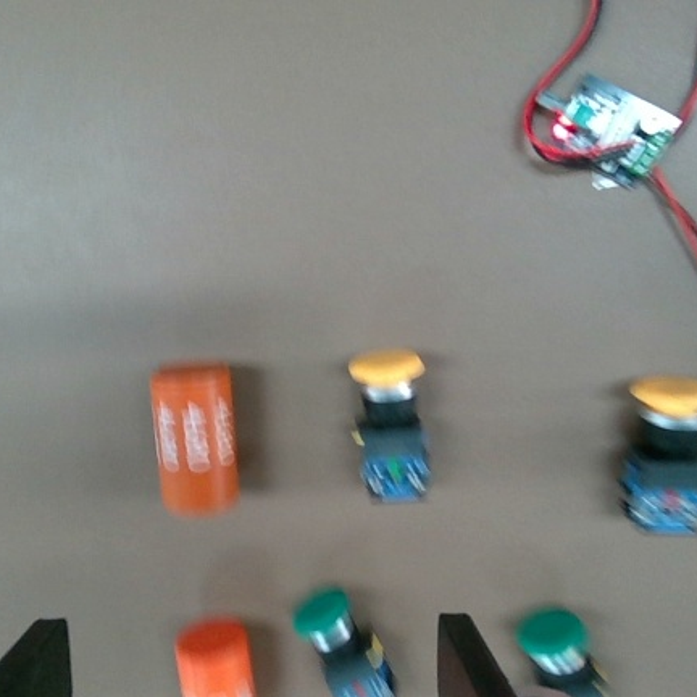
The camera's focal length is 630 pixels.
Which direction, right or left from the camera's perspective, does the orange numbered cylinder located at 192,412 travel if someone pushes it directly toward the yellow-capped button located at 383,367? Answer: right
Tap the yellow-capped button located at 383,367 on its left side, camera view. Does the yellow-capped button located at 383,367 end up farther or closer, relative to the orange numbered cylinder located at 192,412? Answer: farther
